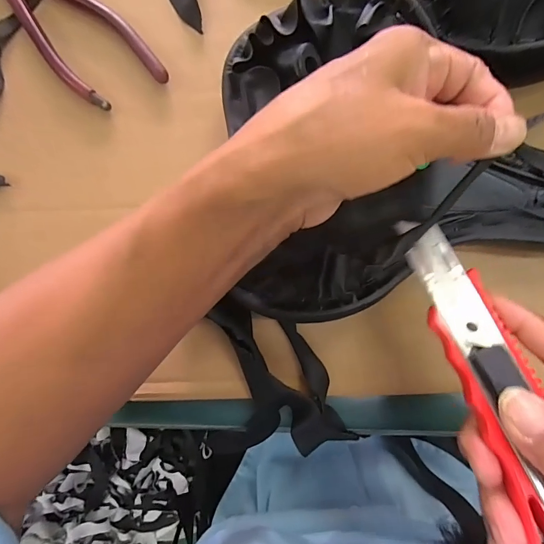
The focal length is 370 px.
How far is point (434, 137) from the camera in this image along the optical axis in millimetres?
138

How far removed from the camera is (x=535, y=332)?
16.0 cm

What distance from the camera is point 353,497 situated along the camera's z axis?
1.061 ft

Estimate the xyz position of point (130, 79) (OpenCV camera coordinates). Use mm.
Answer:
(-94, -128, 252)

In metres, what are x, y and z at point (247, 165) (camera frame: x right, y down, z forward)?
(-0.009, -0.037, 0.133)

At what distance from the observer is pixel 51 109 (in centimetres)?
25.1

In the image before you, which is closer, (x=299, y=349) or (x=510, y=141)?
(x=510, y=141)

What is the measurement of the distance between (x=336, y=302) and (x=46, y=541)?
3.678 feet

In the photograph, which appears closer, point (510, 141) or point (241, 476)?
point (510, 141)

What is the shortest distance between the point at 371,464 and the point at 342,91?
331 millimetres

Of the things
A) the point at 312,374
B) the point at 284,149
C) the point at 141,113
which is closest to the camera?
the point at 284,149

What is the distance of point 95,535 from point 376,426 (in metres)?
1.039

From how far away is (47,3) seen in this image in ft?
0.844

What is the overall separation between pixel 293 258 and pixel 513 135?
0.107 meters

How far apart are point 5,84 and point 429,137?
27.8 centimetres

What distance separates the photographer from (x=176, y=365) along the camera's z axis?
9.47 inches

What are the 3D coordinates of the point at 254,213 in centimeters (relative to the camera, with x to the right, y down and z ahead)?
(-0.7, -2.2, 14.4)

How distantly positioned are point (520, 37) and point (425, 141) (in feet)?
0.384

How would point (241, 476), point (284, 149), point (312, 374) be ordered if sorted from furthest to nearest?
1. point (241, 476)
2. point (312, 374)
3. point (284, 149)

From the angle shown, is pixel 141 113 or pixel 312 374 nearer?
pixel 312 374

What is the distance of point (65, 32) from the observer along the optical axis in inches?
10.03

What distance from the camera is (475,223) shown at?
0.673ft

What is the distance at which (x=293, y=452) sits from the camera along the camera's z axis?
1.216 feet
